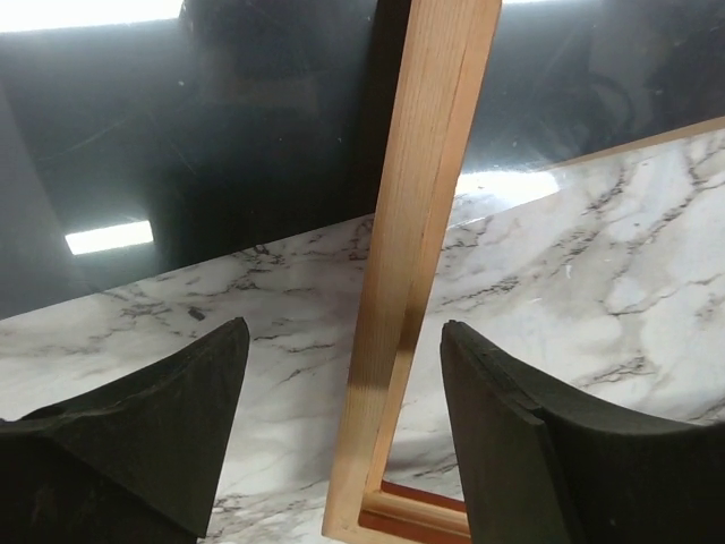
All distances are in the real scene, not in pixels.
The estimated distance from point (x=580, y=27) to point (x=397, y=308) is 9.8cm.
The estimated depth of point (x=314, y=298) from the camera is 15.7cm.
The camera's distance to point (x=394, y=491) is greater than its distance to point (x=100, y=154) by 6.4cm.
